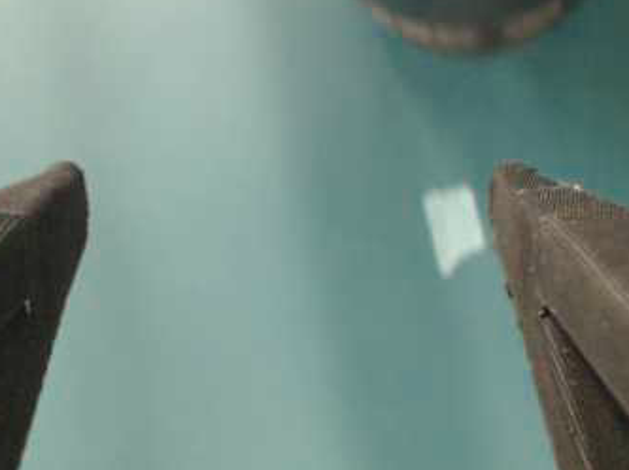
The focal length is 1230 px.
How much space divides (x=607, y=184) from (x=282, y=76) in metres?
0.082

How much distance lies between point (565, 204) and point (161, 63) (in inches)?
7.62

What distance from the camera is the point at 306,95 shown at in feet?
0.987

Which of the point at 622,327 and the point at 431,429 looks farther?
the point at 431,429

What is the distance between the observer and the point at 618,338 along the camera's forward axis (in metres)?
0.103

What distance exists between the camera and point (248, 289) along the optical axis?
0.297 meters

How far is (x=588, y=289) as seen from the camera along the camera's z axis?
0.364 ft

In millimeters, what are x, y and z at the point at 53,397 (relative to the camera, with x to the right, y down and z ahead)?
(-64, 40, 301)

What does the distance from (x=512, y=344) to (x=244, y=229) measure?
0.229ft

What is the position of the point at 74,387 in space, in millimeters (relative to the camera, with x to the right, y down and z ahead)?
(-59, 37, 300)

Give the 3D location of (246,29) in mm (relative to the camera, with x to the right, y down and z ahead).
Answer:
(-17, -51, 305)

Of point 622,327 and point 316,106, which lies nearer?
point 622,327

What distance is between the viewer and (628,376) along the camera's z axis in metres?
0.101

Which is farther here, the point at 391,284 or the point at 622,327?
the point at 391,284

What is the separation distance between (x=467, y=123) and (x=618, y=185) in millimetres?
38

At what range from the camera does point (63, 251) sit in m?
0.140

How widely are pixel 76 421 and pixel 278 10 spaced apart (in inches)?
4.44

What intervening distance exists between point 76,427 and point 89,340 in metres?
0.021

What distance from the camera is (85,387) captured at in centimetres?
30.0

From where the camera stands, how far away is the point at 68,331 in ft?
0.990

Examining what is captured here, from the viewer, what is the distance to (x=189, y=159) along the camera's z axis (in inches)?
11.93
